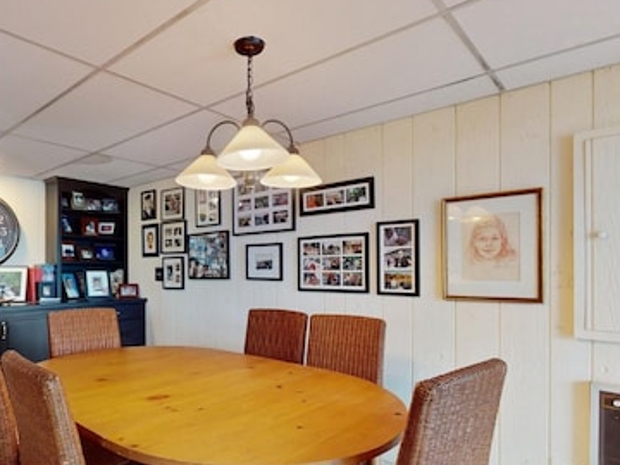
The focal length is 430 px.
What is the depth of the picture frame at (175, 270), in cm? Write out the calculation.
Opposite edges: (173, 255), (173, 290)
Physical size ≈ 33.3 cm
Size in pixels = 290 - 255 = 35 px
Distance = focal length × physical size / size in pixels = 430 × 33.3 / 35 = 409.1 cm
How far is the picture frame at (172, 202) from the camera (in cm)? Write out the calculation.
Opposite edges: (172, 187), (172, 220)
Physical size ≈ 31.2 cm
Size in pixels = 220 - 187 = 33 px
Distance = focal length × physical size / size in pixels = 430 × 31.2 / 33 = 406.5 cm
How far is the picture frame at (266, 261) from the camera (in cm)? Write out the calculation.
Opposite edges: (264, 243), (264, 280)
Physical size ≈ 29.3 cm
Size in pixels = 280 - 243 = 37 px
Distance = focal length × physical size / size in pixels = 430 × 29.3 / 37 = 340.5 cm
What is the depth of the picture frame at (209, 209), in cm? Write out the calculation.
Opposite edges: (207, 190), (207, 227)
Physical size ≈ 32.2 cm
Size in pixels = 227 - 190 = 37 px
Distance = focal length × physical size / size in pixels = 430 × 32.2 / 37 = 374.2 cm
